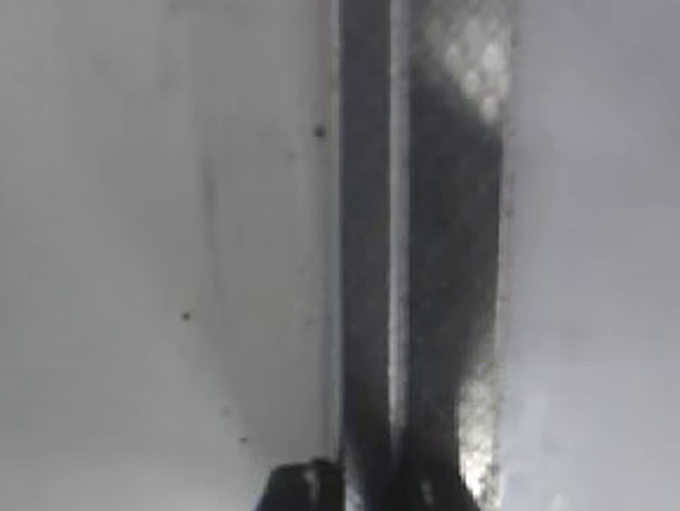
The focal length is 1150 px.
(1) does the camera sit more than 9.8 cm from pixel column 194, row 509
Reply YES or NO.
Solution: YES.
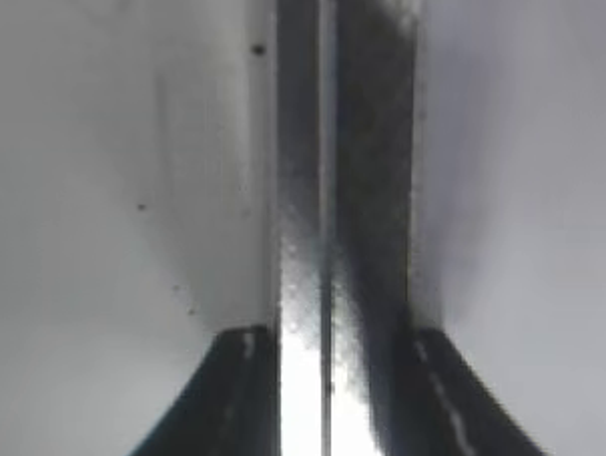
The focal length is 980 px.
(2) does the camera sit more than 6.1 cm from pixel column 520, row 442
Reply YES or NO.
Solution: YES.
